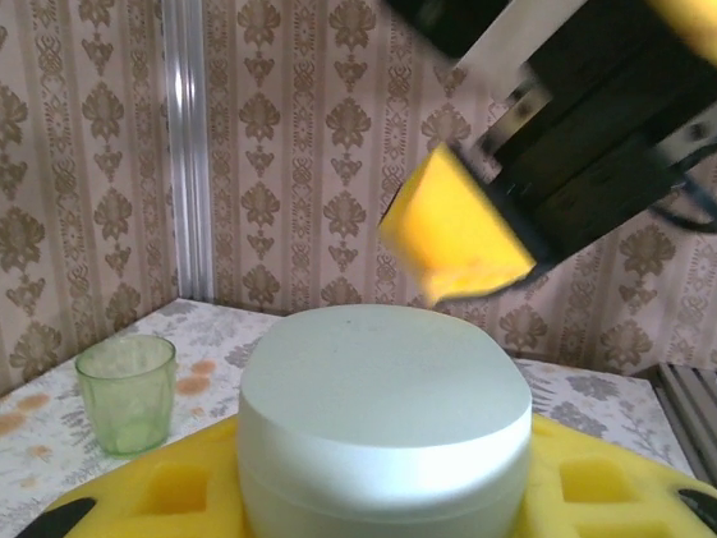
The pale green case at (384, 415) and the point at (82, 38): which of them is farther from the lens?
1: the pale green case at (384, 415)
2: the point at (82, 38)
2

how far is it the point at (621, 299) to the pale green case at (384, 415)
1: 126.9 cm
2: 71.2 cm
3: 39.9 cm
2

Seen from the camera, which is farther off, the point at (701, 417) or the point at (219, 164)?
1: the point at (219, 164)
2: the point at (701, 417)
1

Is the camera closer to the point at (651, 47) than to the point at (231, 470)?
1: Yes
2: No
2

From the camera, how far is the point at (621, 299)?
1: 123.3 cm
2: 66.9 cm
2

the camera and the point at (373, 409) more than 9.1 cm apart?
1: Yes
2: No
2

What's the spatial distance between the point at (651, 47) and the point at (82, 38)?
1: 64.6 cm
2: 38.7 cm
1

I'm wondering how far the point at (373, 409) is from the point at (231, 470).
2.5 cm

